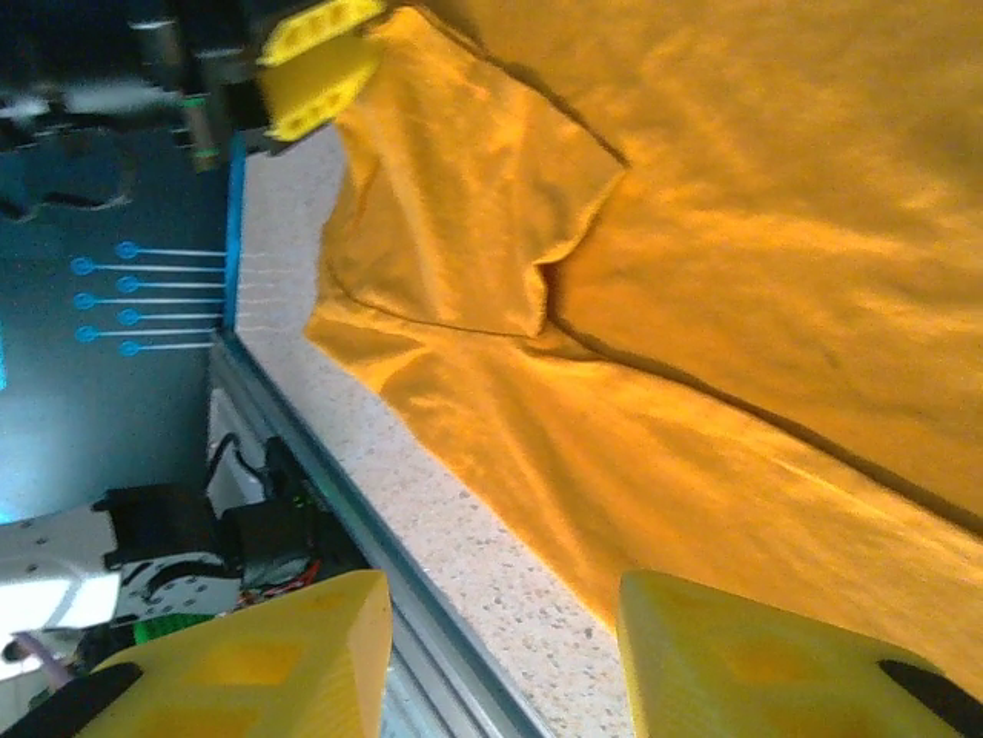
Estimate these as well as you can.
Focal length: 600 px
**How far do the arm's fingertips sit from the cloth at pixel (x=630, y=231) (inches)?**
6.5 in

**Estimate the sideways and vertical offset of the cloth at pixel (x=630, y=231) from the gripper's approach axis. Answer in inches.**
right: 1.9 in; up: 0.8 in

